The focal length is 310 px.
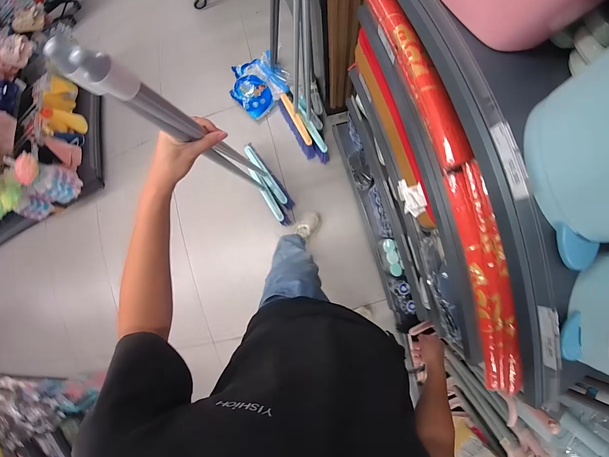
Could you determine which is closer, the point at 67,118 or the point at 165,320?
the point at 165,320

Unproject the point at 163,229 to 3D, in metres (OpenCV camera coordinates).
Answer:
(-0.211, 0.003, 0.426)

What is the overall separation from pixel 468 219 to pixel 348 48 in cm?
78.5

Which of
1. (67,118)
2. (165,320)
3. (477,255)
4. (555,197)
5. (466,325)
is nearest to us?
(555,197)

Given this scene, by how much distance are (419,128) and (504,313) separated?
39.6cm

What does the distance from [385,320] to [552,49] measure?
121.9 centimetres

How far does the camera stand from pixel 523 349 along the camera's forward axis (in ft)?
1.163

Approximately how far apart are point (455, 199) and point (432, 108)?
0.559ft

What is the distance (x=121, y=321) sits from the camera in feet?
1.247

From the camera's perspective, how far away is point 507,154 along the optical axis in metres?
0.326

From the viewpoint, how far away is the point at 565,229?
0.296m

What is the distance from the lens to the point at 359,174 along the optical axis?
1.295m

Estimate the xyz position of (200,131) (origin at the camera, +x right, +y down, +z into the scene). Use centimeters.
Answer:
(-15.2, -14.0, 41.5)

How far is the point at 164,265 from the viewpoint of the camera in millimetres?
434

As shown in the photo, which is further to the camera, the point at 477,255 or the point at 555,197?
the point at 477,255

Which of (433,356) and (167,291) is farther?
(433,356)

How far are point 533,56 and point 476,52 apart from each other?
12.5cm

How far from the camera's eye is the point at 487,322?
0.485m

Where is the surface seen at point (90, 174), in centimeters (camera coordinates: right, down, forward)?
(-131.8, -31.5, 152.6)

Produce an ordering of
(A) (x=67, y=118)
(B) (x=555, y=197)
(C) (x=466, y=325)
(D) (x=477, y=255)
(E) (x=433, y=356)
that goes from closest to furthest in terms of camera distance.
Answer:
(B) (x=555, y=197) < (D) (x=477, y=255) < (C) (x=466, y=325) < (E) (x=433, y=356) < (A) (x=67, y=118)

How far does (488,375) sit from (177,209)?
1.612 meters

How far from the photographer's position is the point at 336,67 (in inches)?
42.19

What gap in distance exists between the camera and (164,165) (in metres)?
0.400
